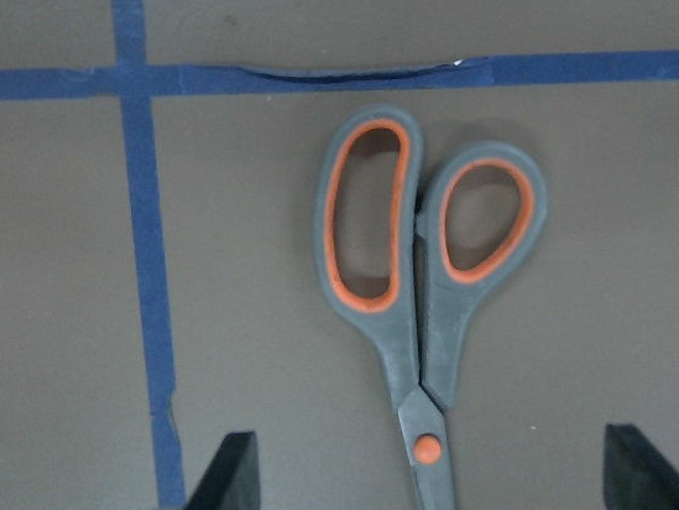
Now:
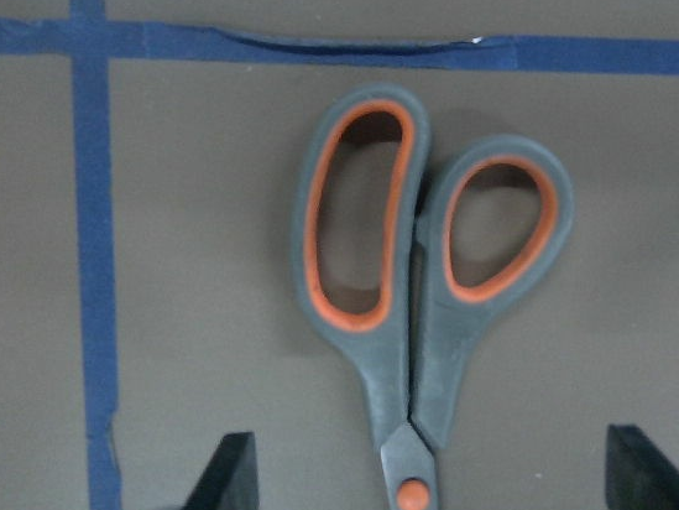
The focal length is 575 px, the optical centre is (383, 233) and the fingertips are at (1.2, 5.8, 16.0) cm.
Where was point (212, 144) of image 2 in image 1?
[241, 163]
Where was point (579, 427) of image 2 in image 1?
[565, 386]
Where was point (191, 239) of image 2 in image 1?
[228, 244]
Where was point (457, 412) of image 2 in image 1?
[461, 375]
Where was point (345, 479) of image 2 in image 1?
[369, 438]
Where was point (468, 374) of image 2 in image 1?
[468, 343]
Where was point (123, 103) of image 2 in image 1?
[165, 133]
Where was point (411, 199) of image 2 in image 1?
[410, 200]
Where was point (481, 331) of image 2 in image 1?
[476, 306]
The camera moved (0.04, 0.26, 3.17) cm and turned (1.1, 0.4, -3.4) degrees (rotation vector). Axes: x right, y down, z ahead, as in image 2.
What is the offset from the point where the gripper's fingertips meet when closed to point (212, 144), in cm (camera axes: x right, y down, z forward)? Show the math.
In image 1: (241, 163)
Lens distortion: small
Corrected for the turn = (241, 163) rotated by (-1.1, -0.4, 3.4) degrees = (241, 166)
Disparity in x = 241 - 212 = 29 px
Pixels from centre = 241 - 383 = -142 px
Depth = (focal length * move right - pixels from centre * move ahead) / disparity = (575 * 0.04 - (-142) * 3.17) / 29 = (23 - (-450.14)) / 29 = 473.14 / 29 = 16.3 cm
Right of the camera = (x - centre x) * depth / focal length = (212 - 383) * 16.3 / 575 = -4.8 cm
Down from the camera = (y - centre y) * depth / focal length = (144 - 233) * 16.3 / 575 = -2.5 cm
Offset = (right, down, depth) - fingertips = (-4.8, -2.5, 16.3) - (1.2, 5.8, 16.0) = (-6.0, -8.3, 0.3) cm
If I closed now, would that point be between the fingertips? no
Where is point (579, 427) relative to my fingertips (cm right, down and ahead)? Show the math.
In image 1: (565, 386)
Lens distortion: small
Corrected for the turn = (565, 386) rotated by (-1.1, -0.4, 3.4) degrees = (552, 408)
Disparity in x = 552 - 579 = -27 px
Pixels from centre = 552 - 383 = 169 px
Depth = (focal length * move right - pixels from centre * move ahead) / disparity = (575 * 0.04 - 169 * 3.17) / (-27) = (23 - 535.73) / (-27) = -512.73 / (-27) = 19.0 cm
Right of the camera = (x - centre x) * depth / focal length = (579 - 383) * 19.0 / 575 = 6.5 cm
Down from the camera = (y - centre y) * depth / focal length = (427 - 233) * 19.0 / 575 = 6.4 cm
Offset = (right, down, depth) - fingertips = (6.5, 6.4, 19.0) - (1.2, 5.8, 16.0) = (5.3, 0.6, 3.0) cm
If I closed now, would that point be between the fingertips? no
